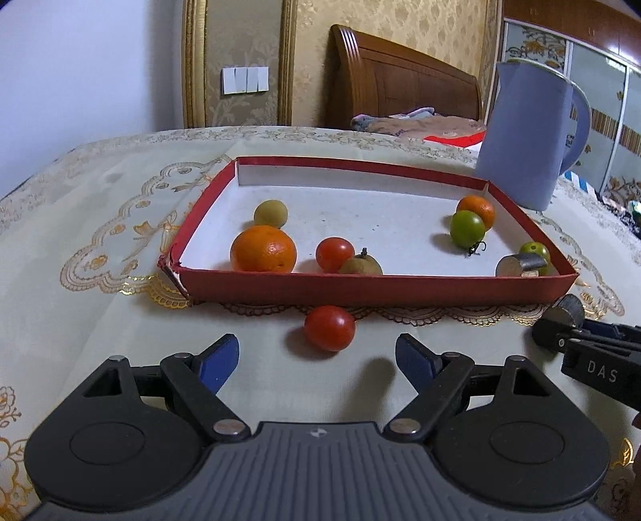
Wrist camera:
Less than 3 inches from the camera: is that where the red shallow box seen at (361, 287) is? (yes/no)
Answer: No.
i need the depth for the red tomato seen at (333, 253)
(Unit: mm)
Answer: 204
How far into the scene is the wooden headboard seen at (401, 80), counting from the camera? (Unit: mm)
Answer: 1268
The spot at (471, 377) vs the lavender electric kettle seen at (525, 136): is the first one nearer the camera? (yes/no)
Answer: Yes.
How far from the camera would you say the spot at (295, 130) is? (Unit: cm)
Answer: 56.7
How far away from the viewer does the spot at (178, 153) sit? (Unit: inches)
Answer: 17.2
